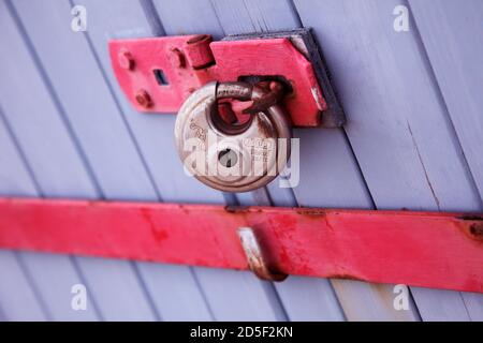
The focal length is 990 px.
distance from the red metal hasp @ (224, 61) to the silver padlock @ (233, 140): 0.055 meters.
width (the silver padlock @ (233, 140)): 0.070 meters.
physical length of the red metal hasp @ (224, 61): 0.138 meters.
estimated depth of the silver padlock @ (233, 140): 0.603 meters.
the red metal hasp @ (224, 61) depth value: 0.624 meters.
